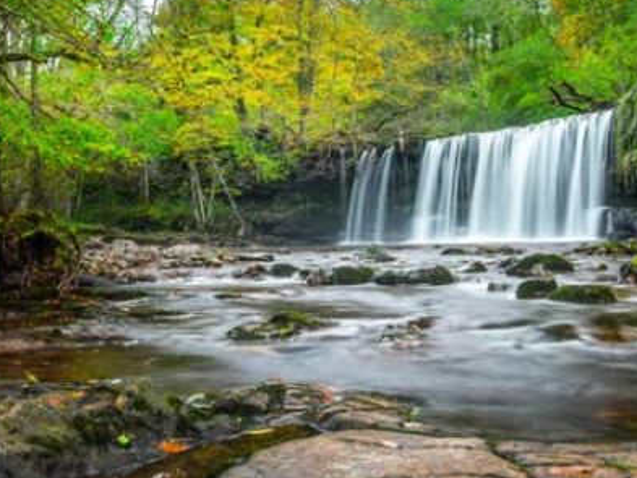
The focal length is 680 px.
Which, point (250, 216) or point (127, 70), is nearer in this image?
point (127, 70)

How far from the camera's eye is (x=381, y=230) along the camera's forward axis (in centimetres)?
2504

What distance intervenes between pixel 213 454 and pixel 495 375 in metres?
2.43

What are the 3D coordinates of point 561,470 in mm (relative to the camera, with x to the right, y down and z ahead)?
(823, 784, 2238)

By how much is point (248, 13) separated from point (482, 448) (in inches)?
694

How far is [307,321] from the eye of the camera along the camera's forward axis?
6421 millimetres

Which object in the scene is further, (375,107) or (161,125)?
(375,107)

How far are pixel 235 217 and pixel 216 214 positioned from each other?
0.78 meters

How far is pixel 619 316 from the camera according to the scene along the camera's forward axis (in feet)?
21.6

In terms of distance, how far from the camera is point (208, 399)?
3639 millimetres

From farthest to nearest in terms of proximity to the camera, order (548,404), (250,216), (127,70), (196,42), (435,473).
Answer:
(250,216) → (196,42) → (127,70) → (548,404) → (435,473)

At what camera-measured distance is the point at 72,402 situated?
107 inches

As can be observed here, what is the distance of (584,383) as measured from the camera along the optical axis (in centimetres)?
411

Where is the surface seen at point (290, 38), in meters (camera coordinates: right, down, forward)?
(-0.79, -5.91, 19.87)

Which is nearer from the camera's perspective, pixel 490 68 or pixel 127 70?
pixel 127 70

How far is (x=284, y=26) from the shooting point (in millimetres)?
18812

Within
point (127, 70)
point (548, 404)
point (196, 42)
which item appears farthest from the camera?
point (196, 42)

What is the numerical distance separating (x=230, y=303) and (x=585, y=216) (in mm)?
13073

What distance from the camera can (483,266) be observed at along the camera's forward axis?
11470mm

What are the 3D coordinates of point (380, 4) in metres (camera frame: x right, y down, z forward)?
(2.59, -9.83, 27.90)

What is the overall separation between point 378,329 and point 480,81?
23.0 m

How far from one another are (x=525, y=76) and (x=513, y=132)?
709 centimetres

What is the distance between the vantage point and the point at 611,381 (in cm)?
412
